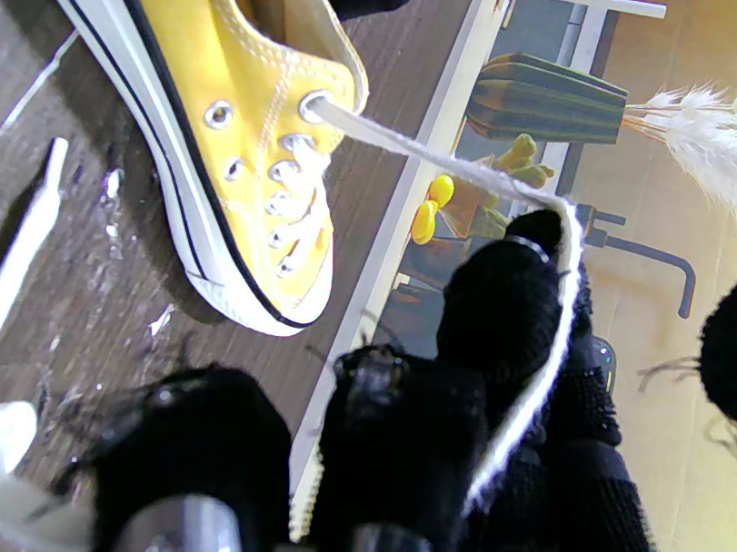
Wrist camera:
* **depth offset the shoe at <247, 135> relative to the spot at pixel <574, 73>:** -46.4 centimeters
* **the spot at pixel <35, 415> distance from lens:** 18.2 centimeters
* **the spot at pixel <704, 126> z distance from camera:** 58.2 centimeters
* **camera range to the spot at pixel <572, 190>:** 59.0 centimeters
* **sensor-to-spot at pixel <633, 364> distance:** 52.1 centimeters
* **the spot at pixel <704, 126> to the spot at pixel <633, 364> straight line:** 31.6 centimeters
